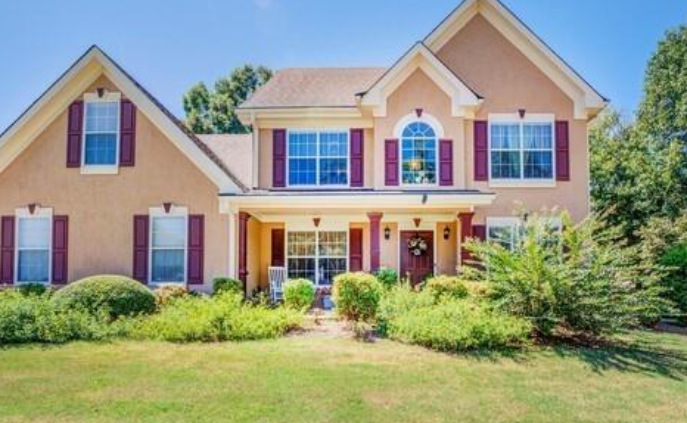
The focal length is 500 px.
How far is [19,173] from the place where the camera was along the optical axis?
1508 centimetres

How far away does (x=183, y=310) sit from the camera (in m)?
11.1

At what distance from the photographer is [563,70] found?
15.6 meters

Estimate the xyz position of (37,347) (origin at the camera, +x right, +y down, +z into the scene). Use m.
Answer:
(-5.65, 2.50, 9.46)

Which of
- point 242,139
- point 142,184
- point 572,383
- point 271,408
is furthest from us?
point 242,139

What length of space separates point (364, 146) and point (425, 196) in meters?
3.38

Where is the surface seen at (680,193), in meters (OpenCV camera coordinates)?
(14.18, -0.75, 20.19)

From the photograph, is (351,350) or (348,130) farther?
(348,130)

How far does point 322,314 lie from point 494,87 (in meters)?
9.23

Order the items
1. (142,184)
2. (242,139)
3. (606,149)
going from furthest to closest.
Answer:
(606,149) → (242,139) → (142,184)

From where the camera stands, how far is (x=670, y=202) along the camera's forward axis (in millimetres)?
20173

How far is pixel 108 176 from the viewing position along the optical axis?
1491 centimetres

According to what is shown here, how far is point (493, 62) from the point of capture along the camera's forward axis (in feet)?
53.0

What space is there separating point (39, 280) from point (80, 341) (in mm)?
6241

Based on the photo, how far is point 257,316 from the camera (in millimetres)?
10733

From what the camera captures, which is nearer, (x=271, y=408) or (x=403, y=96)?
(x=271, y=408)

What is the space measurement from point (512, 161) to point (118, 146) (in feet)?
39.9

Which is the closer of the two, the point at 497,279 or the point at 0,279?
the point at 497,279

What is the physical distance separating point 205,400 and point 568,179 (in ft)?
43.5

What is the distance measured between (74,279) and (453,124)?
12.3 meters

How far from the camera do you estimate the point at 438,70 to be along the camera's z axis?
15295 mm

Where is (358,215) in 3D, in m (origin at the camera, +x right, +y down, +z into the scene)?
(0.52, 0.14, 16.20)

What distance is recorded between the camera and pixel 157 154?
14816mm
